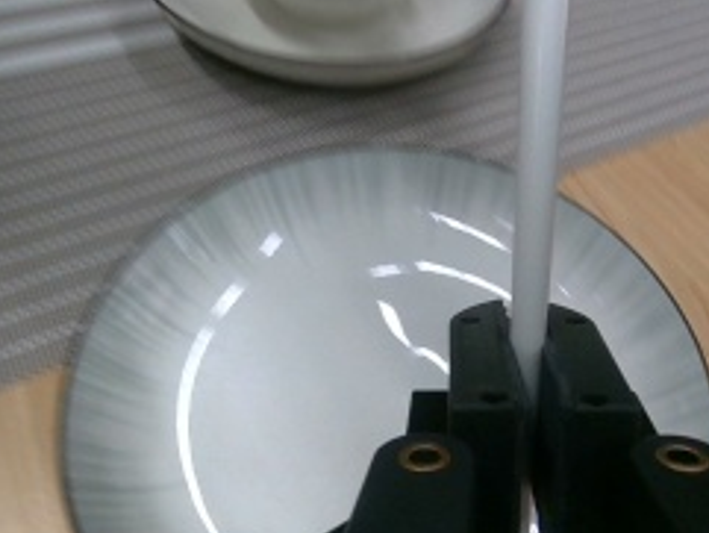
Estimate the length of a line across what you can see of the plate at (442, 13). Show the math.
Physical size ≈ 13.2 cm
Opposite edges: (177, 30), (486, 30)
Size in the image = 486 - 177 = 309 px
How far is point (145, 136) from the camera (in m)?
0.263
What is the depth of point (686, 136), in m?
0.320
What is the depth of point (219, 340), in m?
0.200
